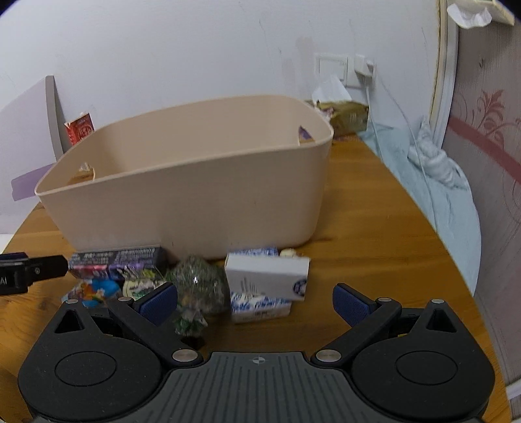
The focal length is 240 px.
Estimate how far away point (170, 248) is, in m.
0.208
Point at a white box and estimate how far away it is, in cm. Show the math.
Location: (267, 275)
Edges: (226, 275), (307, 279)
Apparent size = √((307 - 226)² + (279 - 275)²) = 81 px
Physical size ≈ 5.8 cm
Distance from the camera = focal length · physical size / apparent size = 240 · 5.8 / 81 = 17.2 cm
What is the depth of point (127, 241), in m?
0.196
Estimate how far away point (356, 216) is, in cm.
28.3
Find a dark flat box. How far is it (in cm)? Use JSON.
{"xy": [117, 260], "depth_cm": 18.8}
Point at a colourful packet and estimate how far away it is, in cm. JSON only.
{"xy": [94, 290], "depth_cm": 19.1}
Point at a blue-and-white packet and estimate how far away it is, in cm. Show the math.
Location: (260, 304)
Edges: (231, 308), (290, 308)
Apparent size = 290 - 231 = 59 px
Physical size ≈ 4.6 cm
Distance from the camera = focal length · physical size / apparent size = 240 · 4.6 / 59 = 18.7 cm
